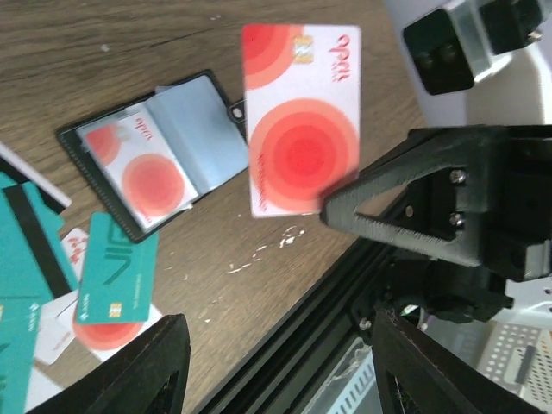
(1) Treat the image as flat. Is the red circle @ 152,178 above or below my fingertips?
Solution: Above
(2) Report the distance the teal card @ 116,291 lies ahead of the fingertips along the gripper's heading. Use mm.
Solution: 145 mm
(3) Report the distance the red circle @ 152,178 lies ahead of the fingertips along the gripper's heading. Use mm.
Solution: 199 mm
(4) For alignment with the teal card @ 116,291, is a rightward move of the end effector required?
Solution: No
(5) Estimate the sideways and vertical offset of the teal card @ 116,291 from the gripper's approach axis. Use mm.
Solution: 132 mm to the left; 100 mm down
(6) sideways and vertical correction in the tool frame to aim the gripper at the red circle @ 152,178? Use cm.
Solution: 10.9 cm to the left; 2.5 cm down
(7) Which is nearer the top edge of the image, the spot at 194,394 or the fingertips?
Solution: The fingertips
